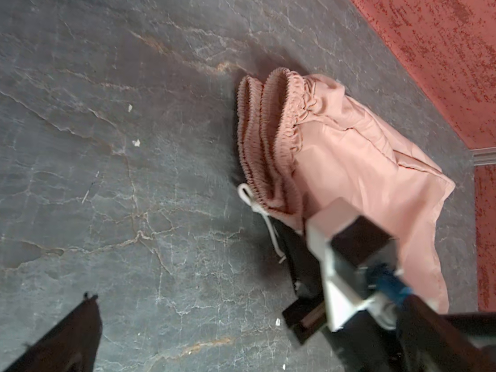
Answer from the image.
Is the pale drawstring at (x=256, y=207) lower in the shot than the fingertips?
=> No.
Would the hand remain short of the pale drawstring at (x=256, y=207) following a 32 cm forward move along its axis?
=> No.
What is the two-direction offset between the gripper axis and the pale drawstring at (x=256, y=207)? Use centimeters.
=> right: 1.0, down: 10.8
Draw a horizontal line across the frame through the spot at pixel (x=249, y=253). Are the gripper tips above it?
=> No.
